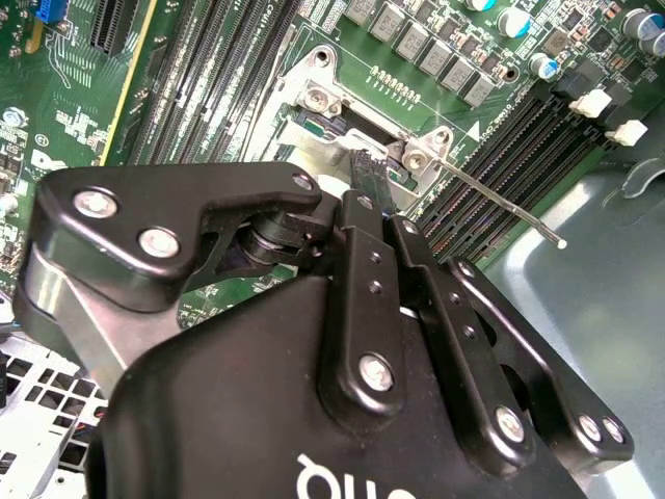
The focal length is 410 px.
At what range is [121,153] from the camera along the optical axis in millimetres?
154

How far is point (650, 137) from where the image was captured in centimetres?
16.0

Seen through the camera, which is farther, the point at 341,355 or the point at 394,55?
the point at 394,55

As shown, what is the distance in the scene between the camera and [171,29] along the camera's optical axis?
13.7 cm

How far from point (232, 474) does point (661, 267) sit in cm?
15.5

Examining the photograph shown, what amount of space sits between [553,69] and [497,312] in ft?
0.30

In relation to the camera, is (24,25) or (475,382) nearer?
(475,382)

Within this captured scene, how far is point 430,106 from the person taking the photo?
161 mm

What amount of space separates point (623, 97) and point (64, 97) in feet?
0.70

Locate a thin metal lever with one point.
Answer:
(499,200)

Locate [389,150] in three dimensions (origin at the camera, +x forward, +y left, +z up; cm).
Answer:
(16.8, -2.4, 4.0)

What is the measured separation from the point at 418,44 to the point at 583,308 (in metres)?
0.12

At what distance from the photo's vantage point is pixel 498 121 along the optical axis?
16.5 centimetres

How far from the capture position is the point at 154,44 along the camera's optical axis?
12.9 centimetres

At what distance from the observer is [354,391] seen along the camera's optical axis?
6.3 cm

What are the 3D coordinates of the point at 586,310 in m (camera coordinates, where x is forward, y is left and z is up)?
(0.156, -0.098, -0.024)

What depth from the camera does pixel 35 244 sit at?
0.232 feet

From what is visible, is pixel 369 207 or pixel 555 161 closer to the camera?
pixel 369 207
